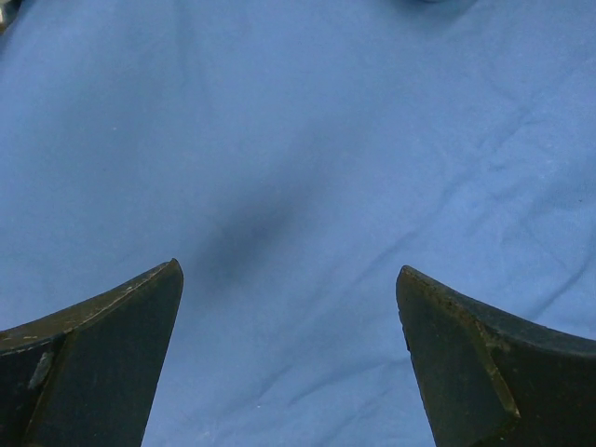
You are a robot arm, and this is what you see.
So how far away from us is the spot at x=47, y=343 in this picture?
It's roughly 70mm from the lens.
how far away is the spot at x=107, y=330 from the camera in this shot
It's 90mm away.
which of the spot at x=17, y=291 and the spot at x=422, y=91 does the camera see from farther away
The spot at x=17, y=291 is the more distant one.
How far does the camera sit from the spot at x=204, y=250?
Around 274mm.
Estimate how far from the lens the spot at x=213, y=141 is.
The spot at x=213, y=141 sits about 255mm away.
what is distance of the spot at x=492, y=57 to the camera
About 232mm.
Distance from the spot at x=107, y=330 to the spot at x=47, y=343?
About 21mm, straight-line.
